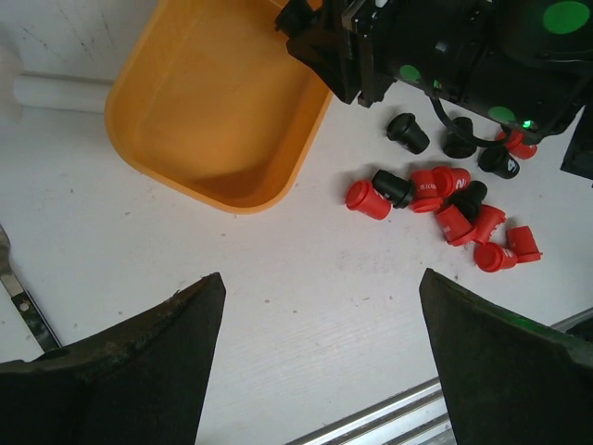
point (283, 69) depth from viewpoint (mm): 385
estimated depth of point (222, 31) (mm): 368
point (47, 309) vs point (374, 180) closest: point (47, 309)
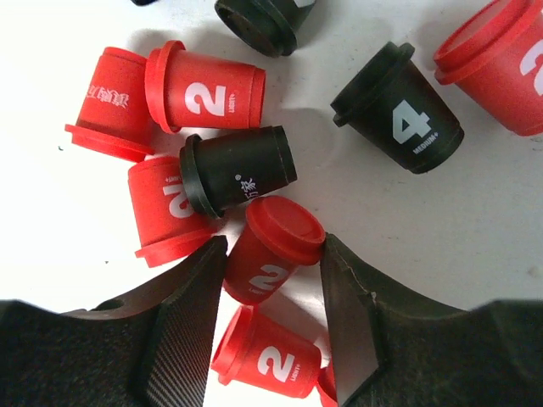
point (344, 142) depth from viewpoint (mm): 144
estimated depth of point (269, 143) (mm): 128
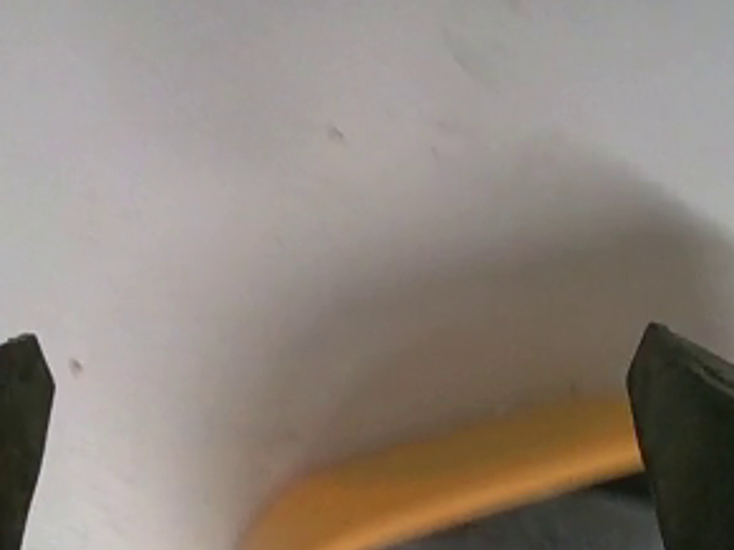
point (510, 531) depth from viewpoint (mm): 255
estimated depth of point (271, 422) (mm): 272
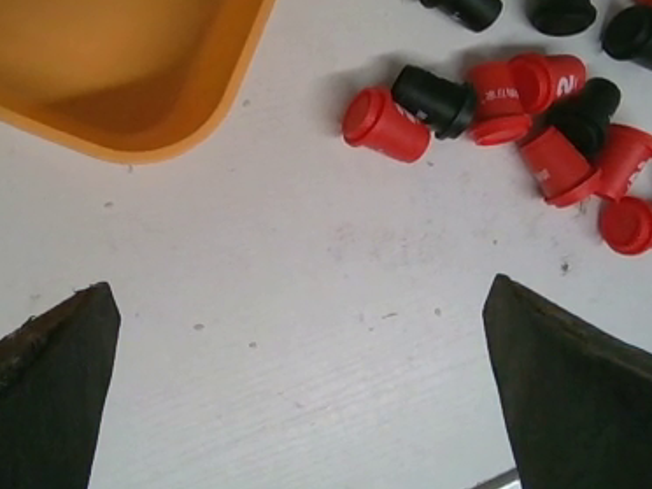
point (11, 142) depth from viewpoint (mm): 333
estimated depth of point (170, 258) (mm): 365
